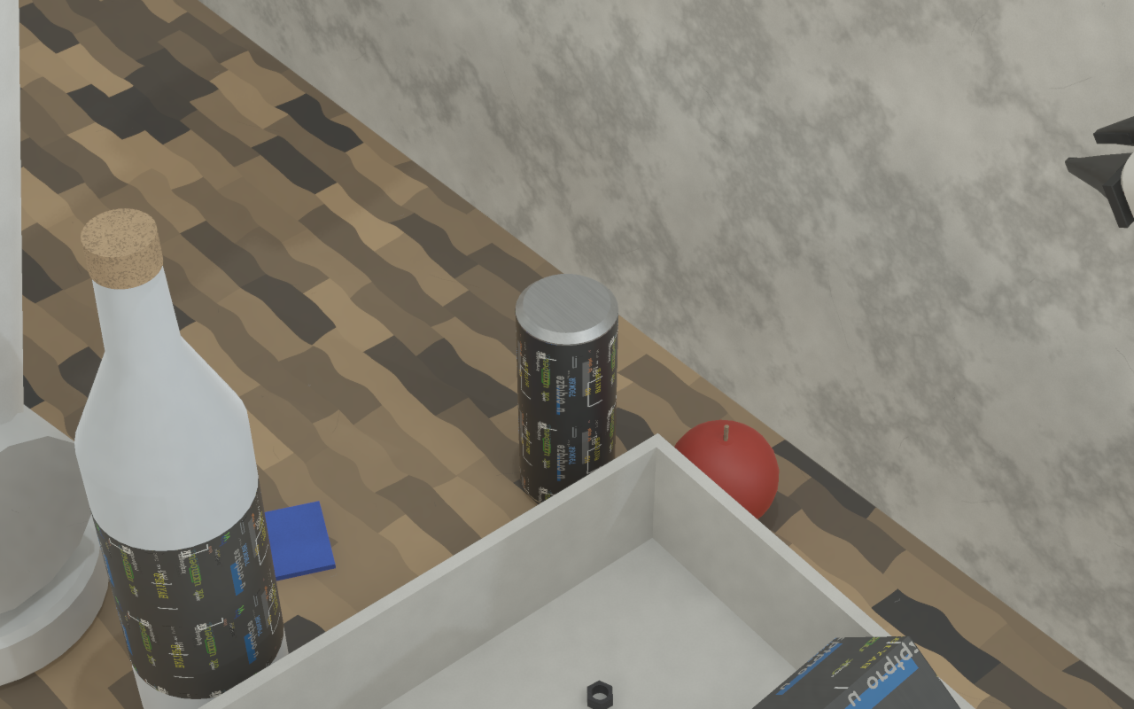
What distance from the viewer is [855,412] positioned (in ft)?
4.51

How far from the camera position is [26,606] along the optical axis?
95.9 centimetres

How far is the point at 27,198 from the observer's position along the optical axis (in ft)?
4.09

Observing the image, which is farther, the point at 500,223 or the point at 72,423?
the point at 500,223

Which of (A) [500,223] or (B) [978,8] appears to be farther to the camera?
(A) [500,223]

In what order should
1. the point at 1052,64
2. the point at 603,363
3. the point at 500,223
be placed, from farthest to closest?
1. the point at 500,223
2. the point at 1052,64
3. the point at 603,363

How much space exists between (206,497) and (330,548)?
21.1cm

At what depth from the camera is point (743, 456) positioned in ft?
3.30

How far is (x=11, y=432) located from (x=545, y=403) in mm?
268

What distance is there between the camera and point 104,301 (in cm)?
76.8

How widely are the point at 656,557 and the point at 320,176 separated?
0.39 meters

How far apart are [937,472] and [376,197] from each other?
1.432 ft

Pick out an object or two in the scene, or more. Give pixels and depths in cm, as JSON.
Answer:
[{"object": "can", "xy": [565, 381], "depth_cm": 97.7}, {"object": "bottle", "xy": [172, 486], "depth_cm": 81.0}]

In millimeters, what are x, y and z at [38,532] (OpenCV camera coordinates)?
(-260, 87, 936)

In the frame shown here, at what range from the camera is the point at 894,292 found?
1276 millimetres

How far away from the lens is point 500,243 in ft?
3.98

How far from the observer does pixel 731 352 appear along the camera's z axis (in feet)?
4.80

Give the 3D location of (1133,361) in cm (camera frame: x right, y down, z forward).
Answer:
(33.8, 0.4, 113.5)
